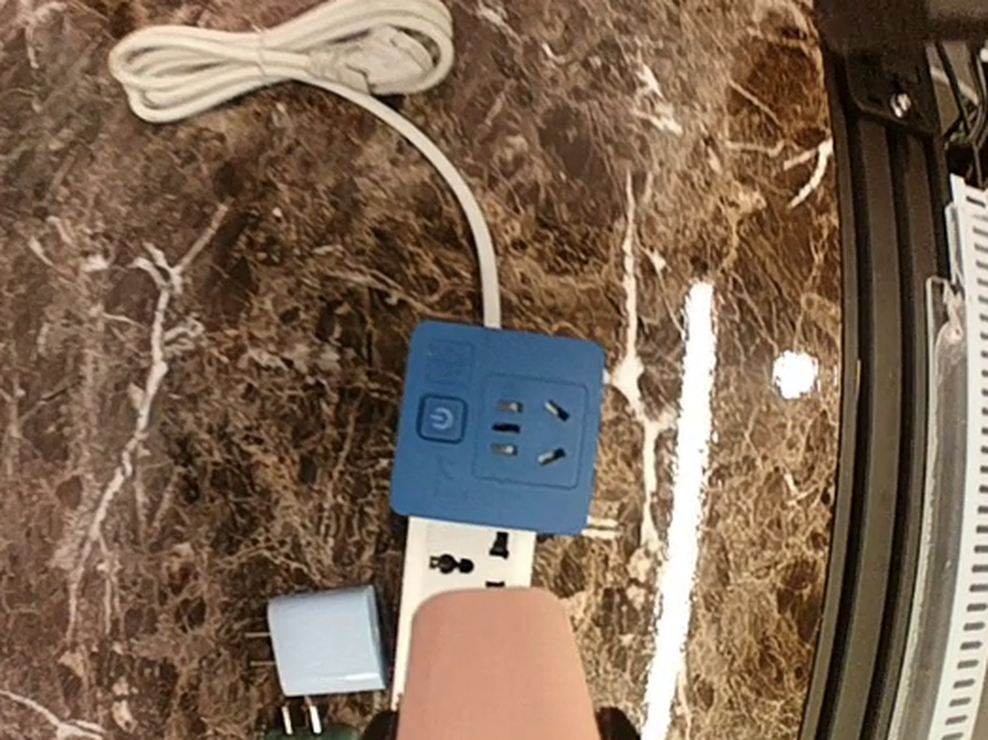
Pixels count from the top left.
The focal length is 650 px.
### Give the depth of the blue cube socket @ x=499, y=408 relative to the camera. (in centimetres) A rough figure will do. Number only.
19

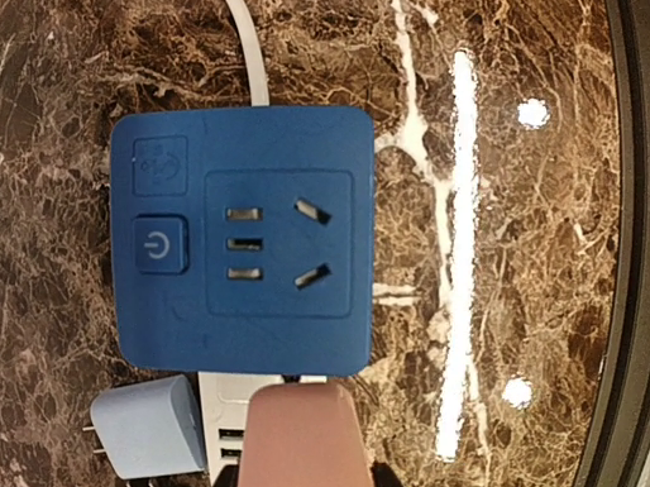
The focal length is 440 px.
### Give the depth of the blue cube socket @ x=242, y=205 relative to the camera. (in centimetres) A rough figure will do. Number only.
9

